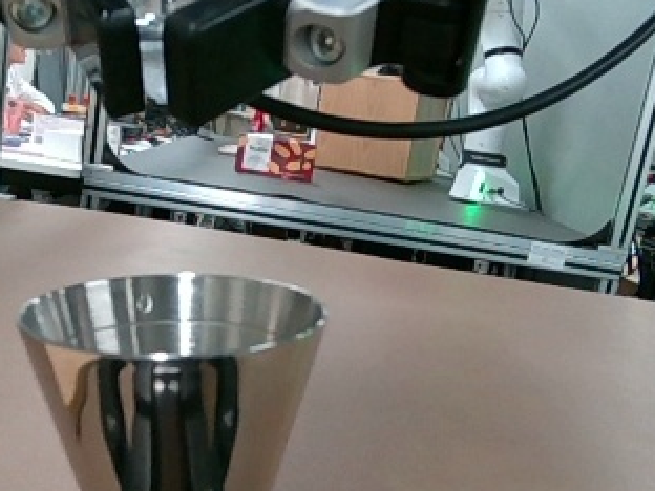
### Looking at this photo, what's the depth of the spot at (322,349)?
In this image, the depth of the spot at (322,349) is roughly 26.8 inches.

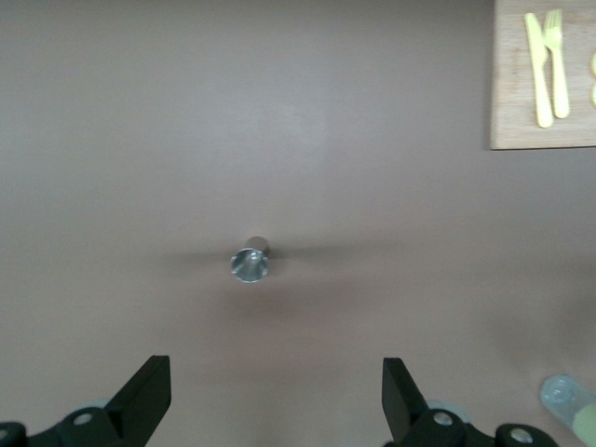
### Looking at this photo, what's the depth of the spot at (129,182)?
In this image, the depth of the spot at (129,182) is roughly 22.5 inches.

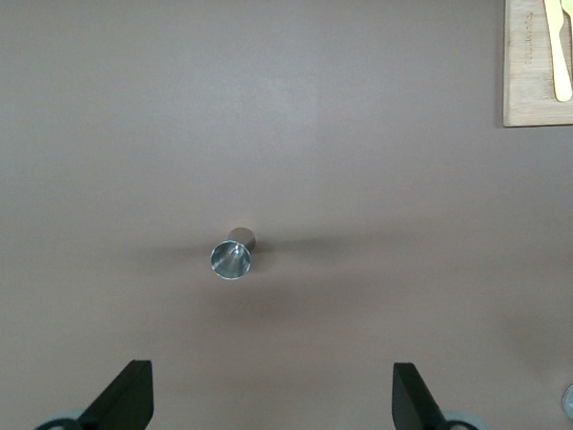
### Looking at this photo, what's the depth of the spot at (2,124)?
In this image, the depth of the spot at (2,124) is roughly 22.5 inches.

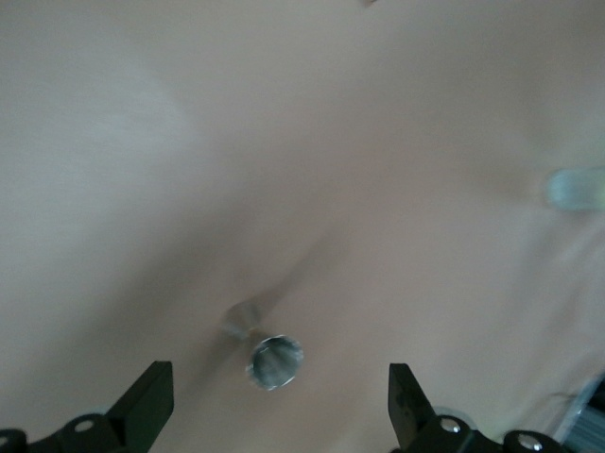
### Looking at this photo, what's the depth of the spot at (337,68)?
In this image, the depth of the spot at (337,68) is roughly 17.3 inches.

